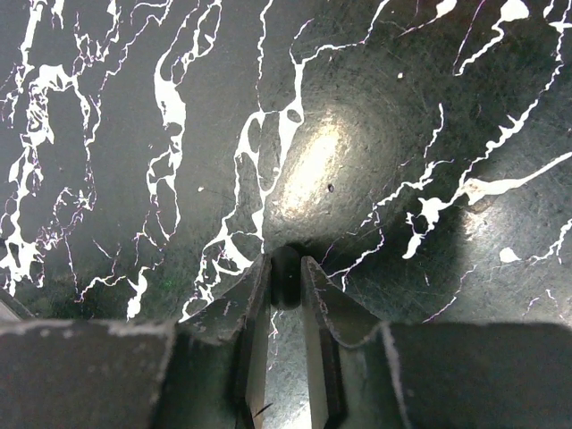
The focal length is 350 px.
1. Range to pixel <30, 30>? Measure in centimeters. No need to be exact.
19 cm.
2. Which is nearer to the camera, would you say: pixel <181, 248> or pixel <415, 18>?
Pixel <415, 18>.
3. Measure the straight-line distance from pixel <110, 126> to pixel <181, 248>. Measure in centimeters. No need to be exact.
7 cm.
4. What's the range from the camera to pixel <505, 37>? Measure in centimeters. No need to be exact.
12 cm.
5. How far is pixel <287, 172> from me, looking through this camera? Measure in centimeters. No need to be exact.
15 cm.
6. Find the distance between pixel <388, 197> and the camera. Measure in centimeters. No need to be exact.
14 cm.
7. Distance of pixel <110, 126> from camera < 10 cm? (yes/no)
No.
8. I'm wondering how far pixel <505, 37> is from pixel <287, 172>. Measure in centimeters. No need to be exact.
9 cm.
